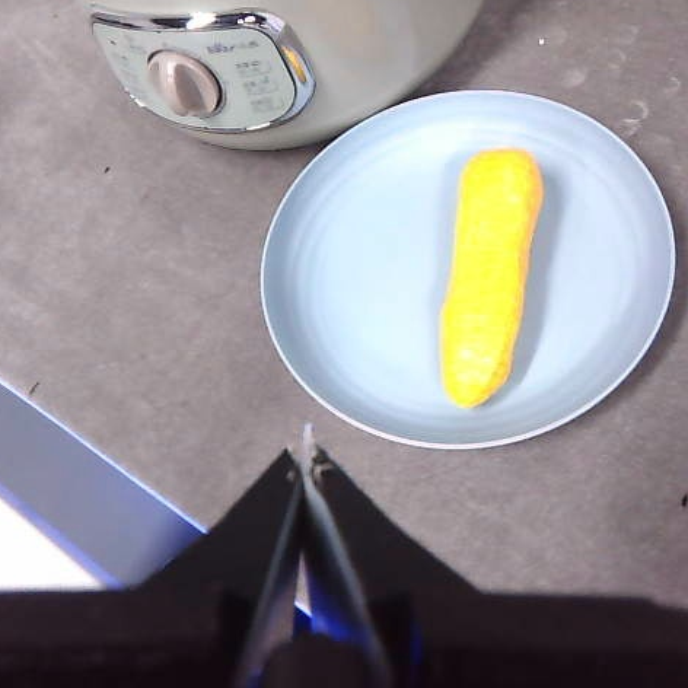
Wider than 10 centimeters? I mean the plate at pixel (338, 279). Yes.
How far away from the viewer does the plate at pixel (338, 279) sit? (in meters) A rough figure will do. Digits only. 0.36
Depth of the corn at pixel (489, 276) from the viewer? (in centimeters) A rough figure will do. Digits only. 30
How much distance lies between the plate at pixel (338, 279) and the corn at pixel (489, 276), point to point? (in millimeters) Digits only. 86
